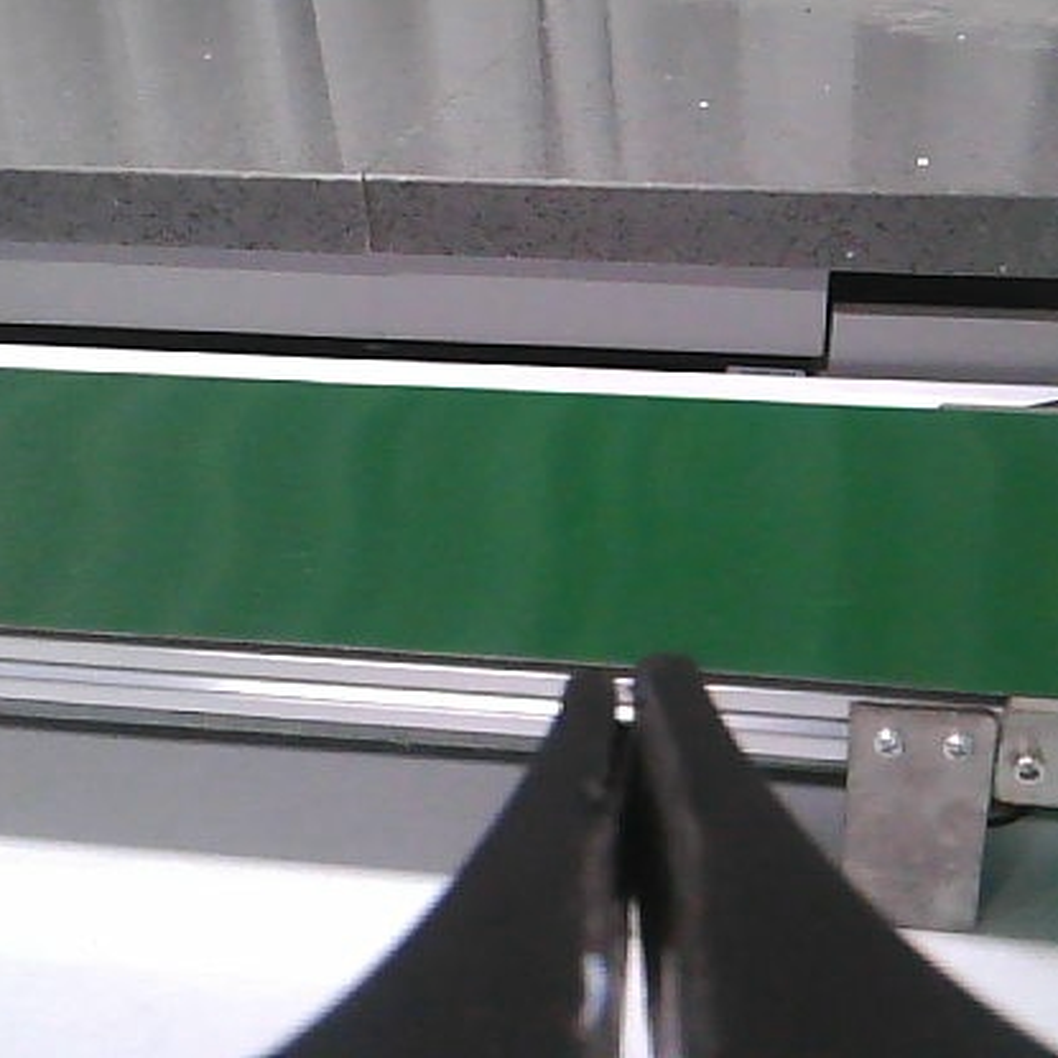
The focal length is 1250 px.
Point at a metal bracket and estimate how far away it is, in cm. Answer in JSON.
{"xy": [919, 758], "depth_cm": 29.9}
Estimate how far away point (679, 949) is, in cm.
7.3
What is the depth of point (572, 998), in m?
0.065
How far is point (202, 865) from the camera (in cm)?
34.6
